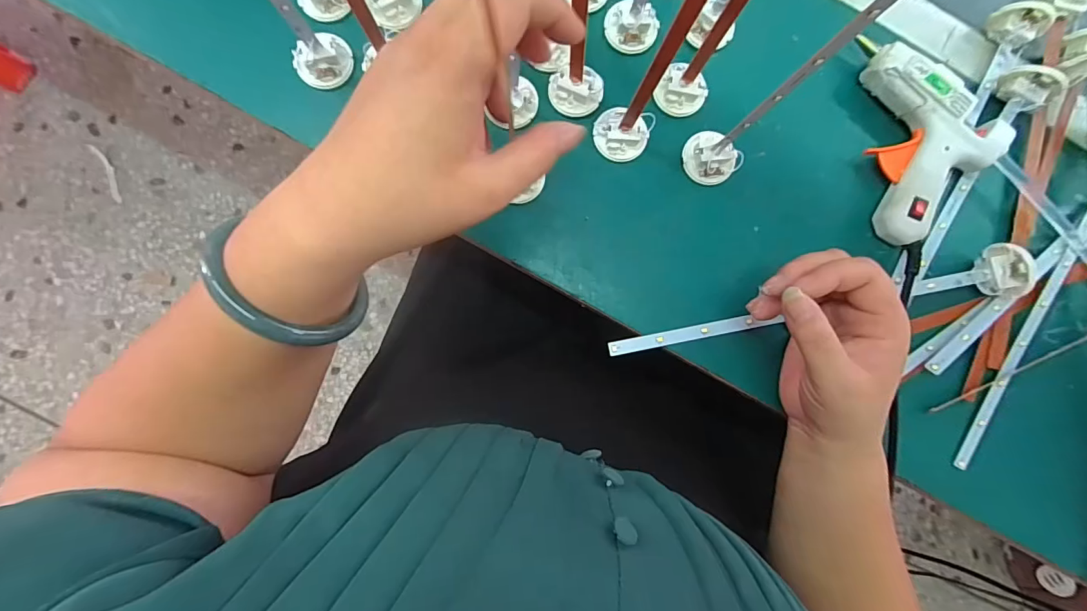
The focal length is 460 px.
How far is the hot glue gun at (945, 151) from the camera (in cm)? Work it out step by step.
Endpoints: (1001, 120), (885, 242)
True size ≈ 12.2 cm
Apparent size = √((1001 - 885)² + (242 - 120)²) = 168 px
Depth = focal length × true size / apparent size = 460 × 12.2 / 168 = 33.4 cm
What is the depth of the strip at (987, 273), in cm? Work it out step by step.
Endpoints: (611, 342), (1038, 279)
True size ≈ 30.8 cm
Apparent size = √((1038 - 611)² + (342 - 279)²) = 432 px
Depth = focal length × true size / apparent size = 460 × 30.8 / 432 = 32.8 cm
